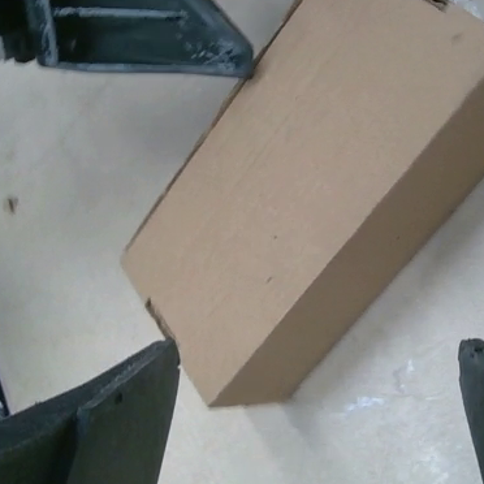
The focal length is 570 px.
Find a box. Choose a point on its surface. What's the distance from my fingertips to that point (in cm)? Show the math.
Where the fingertips would meet: pixel (319, 338), depth ~ 14.8 cm
Box: pixel (324, 165), depth ~ 21.8 cm
Ahead = object depth - fingertip depth = 21.8 - 14.8 = 7.0 cm
Right of the fingertips ~ 0.1 cm
Down from the fingertips ~ -5.4 cm
Distance = sqrt(ahead**2 + right**2 + down**2) = sqrt(7.0**2 + 0.1**2 + (-5.4)**2) = 8.8 cm
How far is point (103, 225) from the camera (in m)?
0.37
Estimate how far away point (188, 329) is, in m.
0.24
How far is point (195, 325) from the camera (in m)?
0.24
